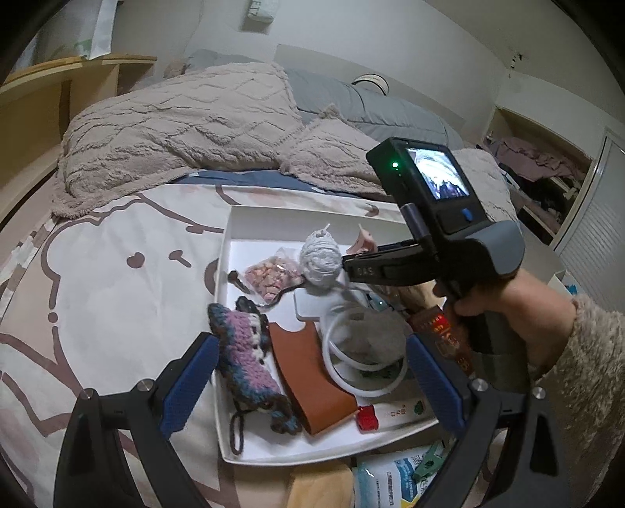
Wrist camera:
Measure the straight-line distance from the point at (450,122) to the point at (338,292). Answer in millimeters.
1463mm.
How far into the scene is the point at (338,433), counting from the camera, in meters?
0.159m.
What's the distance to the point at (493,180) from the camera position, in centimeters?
52.3cm.
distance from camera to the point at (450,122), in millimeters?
1069mm.
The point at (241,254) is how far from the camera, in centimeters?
28.9cm.
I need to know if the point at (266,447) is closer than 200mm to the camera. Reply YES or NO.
YES.
